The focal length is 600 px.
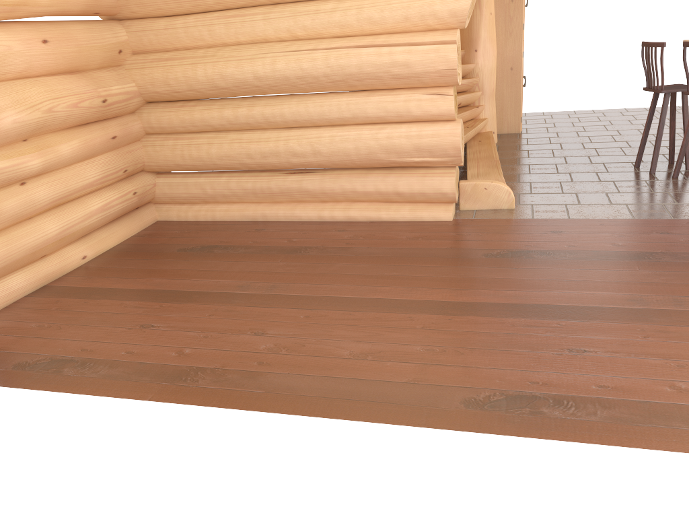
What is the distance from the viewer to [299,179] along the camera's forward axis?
18.9ft

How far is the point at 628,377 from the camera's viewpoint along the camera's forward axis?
2.95m

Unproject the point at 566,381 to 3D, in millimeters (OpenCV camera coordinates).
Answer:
(1101, 610, 2963)

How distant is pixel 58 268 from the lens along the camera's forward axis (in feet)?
16.0

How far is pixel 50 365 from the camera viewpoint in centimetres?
354

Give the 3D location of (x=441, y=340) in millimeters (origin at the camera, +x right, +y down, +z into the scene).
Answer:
(557, 472, 3441)

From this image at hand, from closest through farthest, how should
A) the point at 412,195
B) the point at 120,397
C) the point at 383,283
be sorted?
the point at 120,397, the point at 383,283, the point at 412,195

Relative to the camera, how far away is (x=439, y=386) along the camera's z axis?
3.01 m

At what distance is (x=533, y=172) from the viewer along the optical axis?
6779 millimetres

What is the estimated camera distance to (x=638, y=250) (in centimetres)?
442

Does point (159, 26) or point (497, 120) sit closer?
point (159, 26)

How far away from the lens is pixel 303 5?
17.3 feet

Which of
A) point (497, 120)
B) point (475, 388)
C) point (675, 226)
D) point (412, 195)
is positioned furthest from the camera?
point (497, 120)

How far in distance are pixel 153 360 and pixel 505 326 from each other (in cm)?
208

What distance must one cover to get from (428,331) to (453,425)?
0.90 meters

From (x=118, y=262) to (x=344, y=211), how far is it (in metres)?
2.08

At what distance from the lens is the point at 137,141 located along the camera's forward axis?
6.00 metres

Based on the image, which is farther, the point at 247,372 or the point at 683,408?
the point at 247,372

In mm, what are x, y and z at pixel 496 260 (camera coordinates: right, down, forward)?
(1140, 13, 4482)

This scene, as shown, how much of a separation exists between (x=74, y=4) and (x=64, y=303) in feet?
8.49

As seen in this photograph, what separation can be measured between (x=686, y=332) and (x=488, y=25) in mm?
5747

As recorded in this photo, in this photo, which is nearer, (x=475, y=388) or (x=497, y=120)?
(x=475, y=388)

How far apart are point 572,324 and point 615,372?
519 mm
